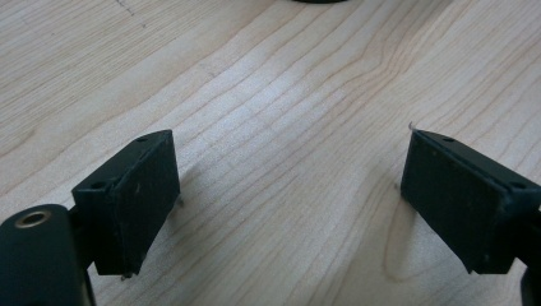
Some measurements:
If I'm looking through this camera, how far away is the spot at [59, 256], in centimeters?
5.0 cm

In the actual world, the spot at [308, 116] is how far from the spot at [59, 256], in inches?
3.5 in

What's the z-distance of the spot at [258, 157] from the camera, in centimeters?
10.4 cm

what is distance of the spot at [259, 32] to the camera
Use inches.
5.1 in

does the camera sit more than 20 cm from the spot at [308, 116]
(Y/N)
N

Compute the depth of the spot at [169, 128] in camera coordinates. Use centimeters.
10.9 cm

